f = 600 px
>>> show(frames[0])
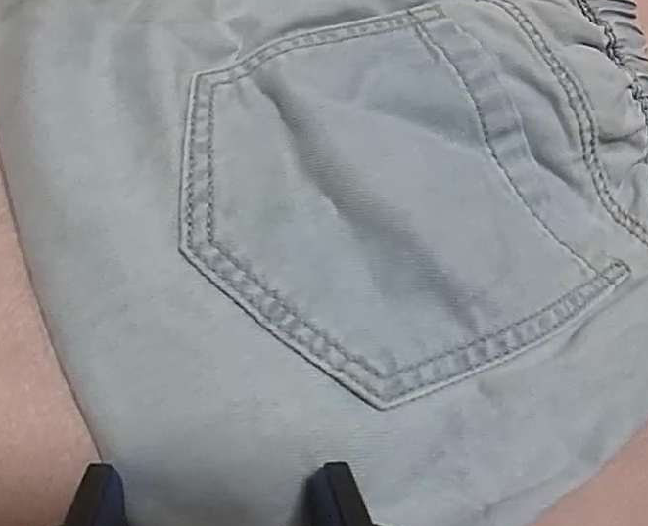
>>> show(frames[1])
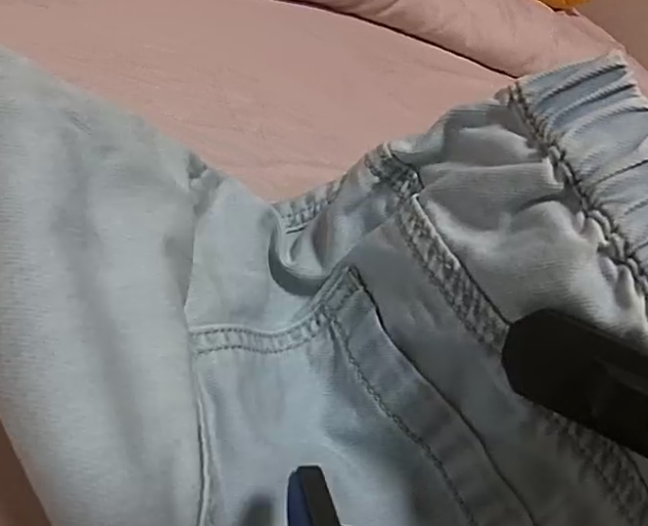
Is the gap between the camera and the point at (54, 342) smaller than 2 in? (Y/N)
N.
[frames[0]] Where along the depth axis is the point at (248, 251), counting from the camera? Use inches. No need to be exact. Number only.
5
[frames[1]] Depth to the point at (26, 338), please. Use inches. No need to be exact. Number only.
3
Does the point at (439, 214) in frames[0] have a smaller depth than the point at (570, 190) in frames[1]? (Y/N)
N.
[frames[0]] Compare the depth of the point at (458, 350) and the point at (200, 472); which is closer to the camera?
point at (200, 472)
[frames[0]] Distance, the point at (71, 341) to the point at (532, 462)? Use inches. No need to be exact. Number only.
4
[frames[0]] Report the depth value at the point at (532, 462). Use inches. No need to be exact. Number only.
5
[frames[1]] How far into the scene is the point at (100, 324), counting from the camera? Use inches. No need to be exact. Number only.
4
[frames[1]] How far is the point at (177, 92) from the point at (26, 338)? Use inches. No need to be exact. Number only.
11
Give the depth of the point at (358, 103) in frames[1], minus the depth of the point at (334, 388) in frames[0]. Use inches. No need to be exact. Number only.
12
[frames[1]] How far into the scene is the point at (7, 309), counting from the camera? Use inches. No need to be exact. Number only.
4
